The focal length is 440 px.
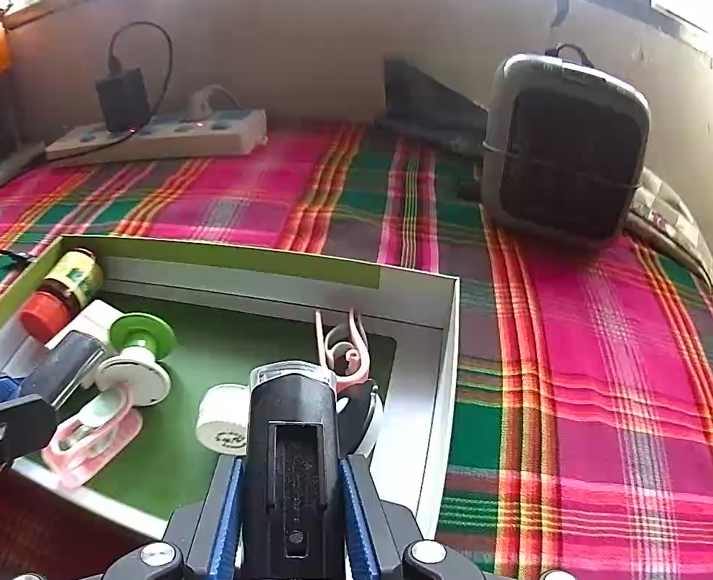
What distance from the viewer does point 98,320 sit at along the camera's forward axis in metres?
0.200

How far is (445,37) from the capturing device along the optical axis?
1.338 feet

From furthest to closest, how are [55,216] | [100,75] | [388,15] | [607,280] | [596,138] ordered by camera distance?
[100,75] > [388,15] > [55,216] > [607,280] > [596,138]

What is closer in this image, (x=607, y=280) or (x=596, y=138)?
(x=596, y=138)

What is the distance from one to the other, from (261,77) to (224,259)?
0.330 meters

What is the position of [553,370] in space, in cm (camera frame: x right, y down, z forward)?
(10.9, 4.0, 22.3)

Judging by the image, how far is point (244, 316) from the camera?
0.764 feet

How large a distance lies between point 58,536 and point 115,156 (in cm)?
40.3

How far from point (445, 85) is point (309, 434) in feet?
1.297

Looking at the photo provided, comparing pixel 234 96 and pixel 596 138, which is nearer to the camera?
pixel 596 138

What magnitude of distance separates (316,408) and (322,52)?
43.8 cm

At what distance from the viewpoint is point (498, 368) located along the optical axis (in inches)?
8.69

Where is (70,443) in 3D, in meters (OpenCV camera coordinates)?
(-0.118, 0.061, 0.147)

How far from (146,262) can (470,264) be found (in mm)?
205

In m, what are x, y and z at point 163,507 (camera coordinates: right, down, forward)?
(-0.077, 0.087, 0.150)

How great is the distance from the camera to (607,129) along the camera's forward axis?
0.252 metres

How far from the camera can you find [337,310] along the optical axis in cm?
23.1

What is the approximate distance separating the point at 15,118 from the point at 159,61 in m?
0.272

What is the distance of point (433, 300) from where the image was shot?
0.715ft

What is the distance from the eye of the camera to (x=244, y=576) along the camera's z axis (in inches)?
3.45

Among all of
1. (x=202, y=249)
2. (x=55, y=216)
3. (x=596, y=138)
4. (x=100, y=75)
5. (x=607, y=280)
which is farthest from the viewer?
(x=100, y=75)

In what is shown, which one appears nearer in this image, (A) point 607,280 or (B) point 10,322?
(B) point 10,322

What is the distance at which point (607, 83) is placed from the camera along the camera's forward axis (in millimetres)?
243
